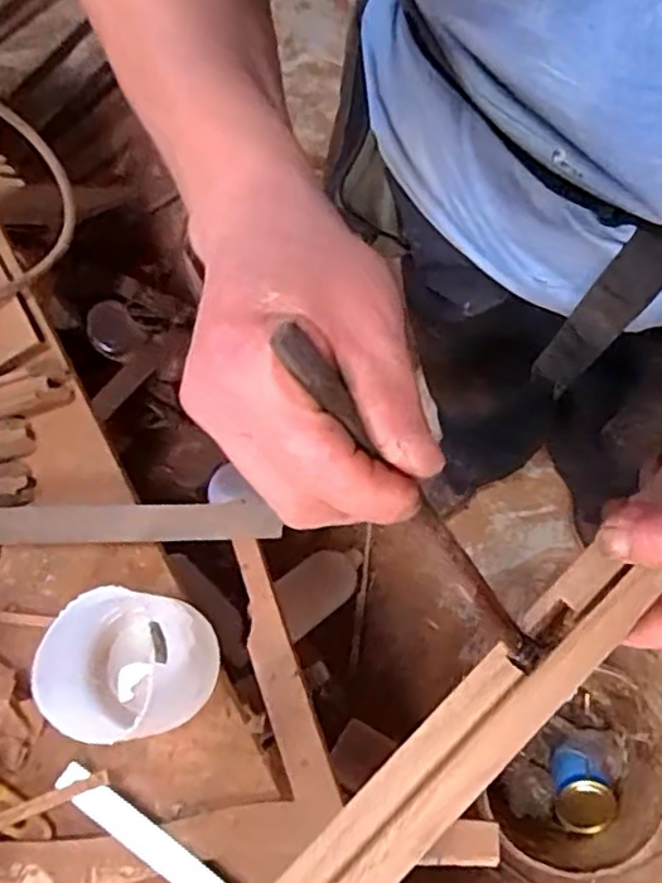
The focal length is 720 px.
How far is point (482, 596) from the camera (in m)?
0.252
